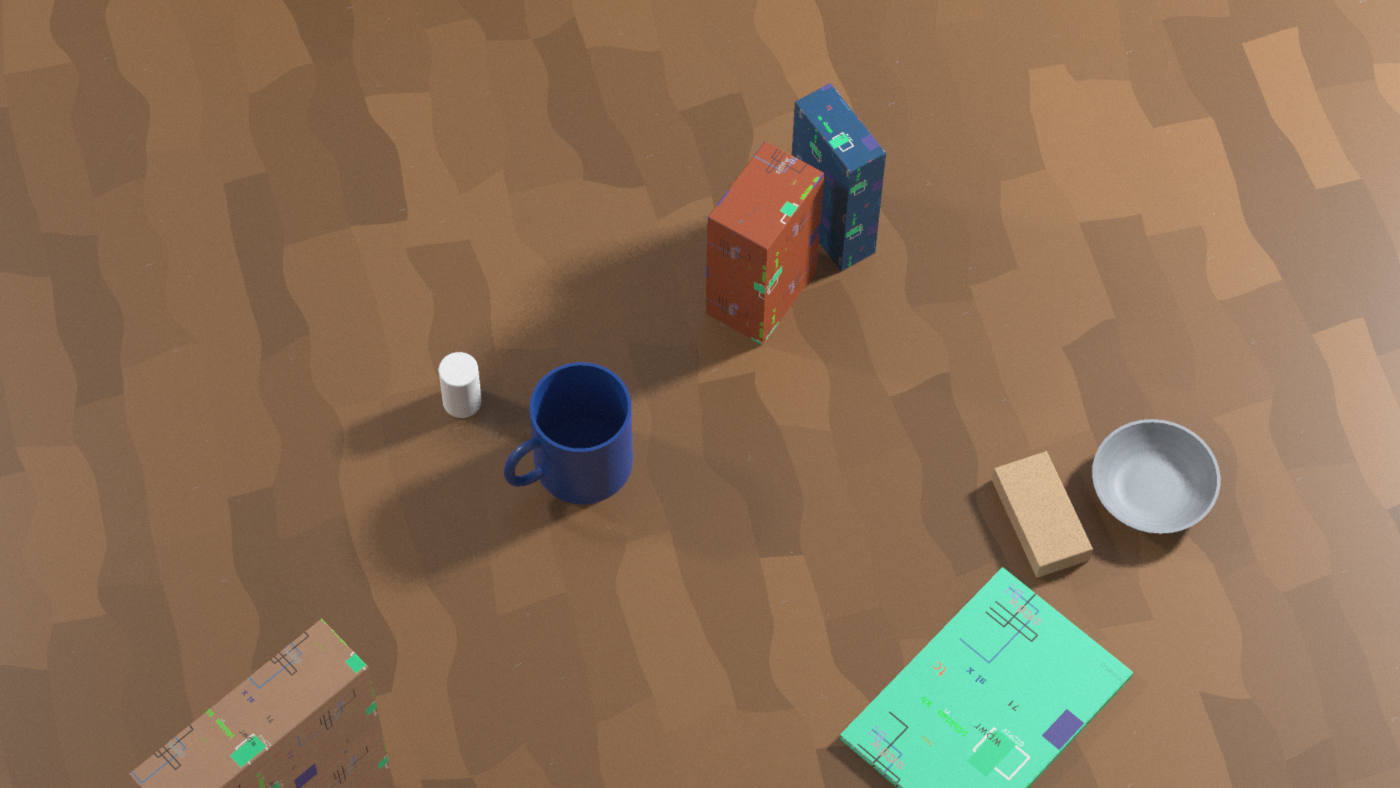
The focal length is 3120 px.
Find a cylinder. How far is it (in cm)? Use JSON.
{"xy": [460, 385], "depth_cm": 282.3}
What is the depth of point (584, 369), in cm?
279.3
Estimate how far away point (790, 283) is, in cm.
289.3
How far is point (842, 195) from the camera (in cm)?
284.9
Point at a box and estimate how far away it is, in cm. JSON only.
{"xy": [1041, 514], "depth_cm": 280.8}
